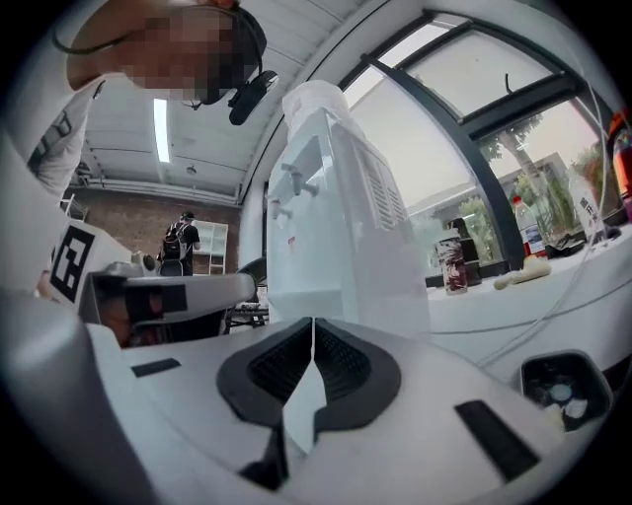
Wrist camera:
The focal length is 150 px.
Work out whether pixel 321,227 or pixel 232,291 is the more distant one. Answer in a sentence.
Pixel 321,227 is more distant.
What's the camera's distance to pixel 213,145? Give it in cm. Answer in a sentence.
It's 191.7 cm away.
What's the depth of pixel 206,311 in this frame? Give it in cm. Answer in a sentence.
I'd estimate 9.2 cm.
